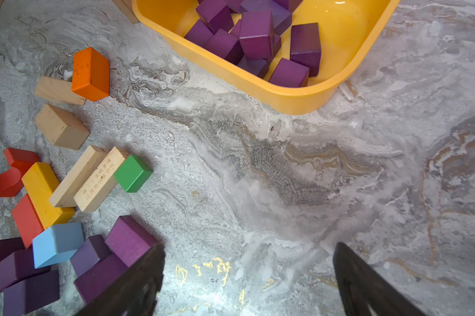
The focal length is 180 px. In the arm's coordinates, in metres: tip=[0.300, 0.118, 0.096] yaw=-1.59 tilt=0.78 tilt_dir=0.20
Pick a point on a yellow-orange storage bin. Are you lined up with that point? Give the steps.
Yellow-orange storage bin: at (351, 14)
Spot straight below the gripper: (265, 234)
Offset right in the image ~ 0.102 m
Offset up in the image ~ 0.212 m
Image right, in the arm's axes = (cos(yaw), sin(yaw)) = (cos(-1.59), sin(-1.59)) = (-0.019, -1.000)
Image up, in the arm's axes = (-sin(yaw), cos(yaw)) = (1.000, -0.019)
Move = offset right * image right + offset up * image up = 0.102 * (-0.019, -1.000) + 0.212 * (1.000, -0.019) = (0.210, -0.106) m
Target = tip + move = (0.300, 0.118) + (0.210, -0.106) = (0.510, 0.012) m
Distance to move = sqrt(0.210**2 + (-0.106)**2) = 0.235 m
Lined up (within 0.02 m)? 0.235 >= 0.02, so no
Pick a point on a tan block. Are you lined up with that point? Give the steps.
Tan block: at (61, 127)
Spot straight below the gripper: (265, 234)
Offset right in the image ~ -0.249 m
Offset up in the image ~ 0.111 m
Image right, in the arm's axes = (cos(yaw), sin(yaw)) = (cos(-1.59), sin(-1.59)) = (-0.019, -1.000)
Image up, in the arm's axes = (-sin(yaw), cos(yaw)) = (1.000, -0.019)
Move = offset right * image right + offset up * image up = -0.249 * (-0.019, -1.000) + 0.111 * (1.000, -0.019) = (0.116, 0.247) m
Target = tip + move = (0.300, 0.118) + (0.116, 0.247) = (0.416, 0.365) m
Distance to move = sqrt(0.116**2 + 0.247**2) = 0.273 m
Lined up (within 0.02 m)? 0.273 >= 0.02, so no
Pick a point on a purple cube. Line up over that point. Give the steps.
Purple cube: at (306, 47)
Spot straight below the gripper: (265, 234)
Offset right in the image ~ 0.049 m
Offset up in the image ~ 0.165 m
Image right, in the arm's axes = (cos(yaw), sin(yaw)) = (cos(-1.59), sin(-1.59)) = (-0.019, -1.000)
Image up, in the arm's axes = (-sin(yaw), cos(yaw)) = (1.000, -0.019)
Move = offset right * image right + offset up * image up = 0.049 * (-0.019, -1.000) + 0.165 * (1.000, -0.019) = (0.164, -0.052) m
Target = tip + move = (0.300, 0.118) + (0.164, -0.052) = (0.464, 0.066) m
Distance to move = sqrt(0.164**2 + (-0.052)**2) = 0.172 m
Lined up to begin with (within 0.02 m)? 0.172 >= 0.02, so no
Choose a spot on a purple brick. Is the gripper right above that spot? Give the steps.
Purple brick: at (92, 252)
Spot straight below the gripper: (265, 234)
Offset right in the image ~ -0.185 m
Offset up in the image ~ -0.021 m
Image right, in the arm's axes = (cos(yaw), sin(yaw)) = (cos(-1.59), sin(-1.59)) = (-0.019, -1.000)
Image up, in the arm's axes = (-sin(yaw), cos(yaw)) = (1.000, -0.019)
Move = offset right * image right + offset up * image up = -0.185 * (-0.019, -1.000) + (-0.021) * (1.000, -0.019) = (-0.017, 0.185) m
Target = tip + move = (0.300, 0.118) + (-0.017, 0.185) = (0.283, 0.303) m
Distance to move = sqrt((-0.017)**2 + 0.185**2) = 0.186 m
Lined up (within 0.02 m)? 0.186 >= 0.02, so no
